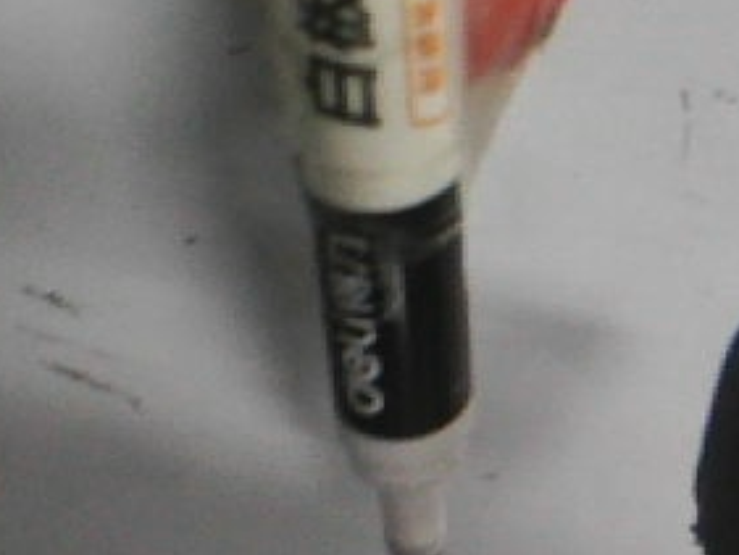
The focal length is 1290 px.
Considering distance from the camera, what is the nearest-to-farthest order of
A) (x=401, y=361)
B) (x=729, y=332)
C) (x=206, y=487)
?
1. (x=401, y=361)
2. (x=729, y=332)
3. (x=206, y=487)

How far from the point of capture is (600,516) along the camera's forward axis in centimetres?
17.1

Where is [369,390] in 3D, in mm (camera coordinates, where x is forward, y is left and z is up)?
(128, 0, -11)

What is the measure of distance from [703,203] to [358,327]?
4.4 cm

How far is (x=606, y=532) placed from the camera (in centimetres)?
17.2

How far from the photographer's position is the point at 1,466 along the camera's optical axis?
177 mm

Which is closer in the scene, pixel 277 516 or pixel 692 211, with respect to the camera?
pixel 692 211

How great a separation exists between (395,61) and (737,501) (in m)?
0.05

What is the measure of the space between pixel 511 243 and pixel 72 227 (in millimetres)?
51

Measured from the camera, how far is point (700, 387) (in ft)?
0.52

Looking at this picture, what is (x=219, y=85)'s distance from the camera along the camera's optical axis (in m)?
0.14

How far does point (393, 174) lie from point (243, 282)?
0.156 ft

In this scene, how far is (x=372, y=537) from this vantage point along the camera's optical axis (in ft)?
0.58

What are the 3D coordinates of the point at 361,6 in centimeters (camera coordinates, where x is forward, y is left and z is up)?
(10.0, 0.1, 2.1)

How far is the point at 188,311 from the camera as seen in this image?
0.519 ft

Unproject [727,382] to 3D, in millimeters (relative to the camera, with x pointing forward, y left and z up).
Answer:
(123, -33, -10)

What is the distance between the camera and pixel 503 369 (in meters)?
0.16

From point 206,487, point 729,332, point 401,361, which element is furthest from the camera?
point 206,487

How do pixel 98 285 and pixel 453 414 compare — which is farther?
pixel 98 285

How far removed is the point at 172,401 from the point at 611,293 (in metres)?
0.06

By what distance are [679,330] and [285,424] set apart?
51mm

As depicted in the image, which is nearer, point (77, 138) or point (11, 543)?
point (77, 138)

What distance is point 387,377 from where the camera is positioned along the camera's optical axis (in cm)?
12.7
